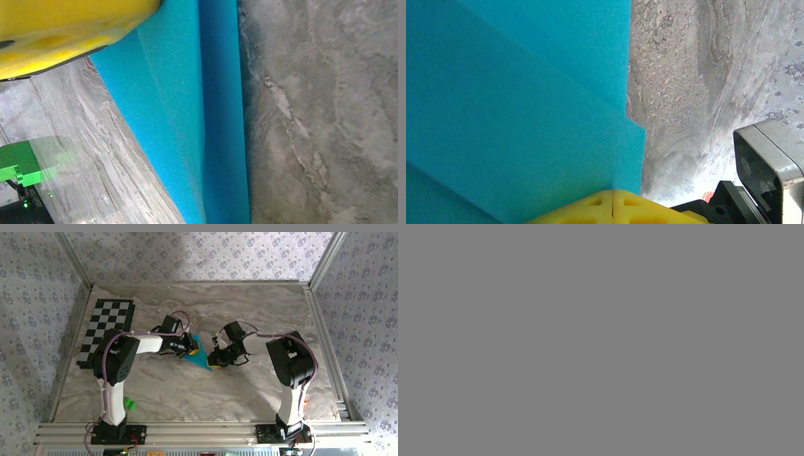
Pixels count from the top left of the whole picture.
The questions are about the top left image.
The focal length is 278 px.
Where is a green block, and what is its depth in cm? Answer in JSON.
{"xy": [13, 165], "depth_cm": 32.7}
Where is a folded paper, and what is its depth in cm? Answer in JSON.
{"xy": [208, 112], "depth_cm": 8.0}
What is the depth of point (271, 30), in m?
0.065
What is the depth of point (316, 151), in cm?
6.4
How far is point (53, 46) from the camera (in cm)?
7.2
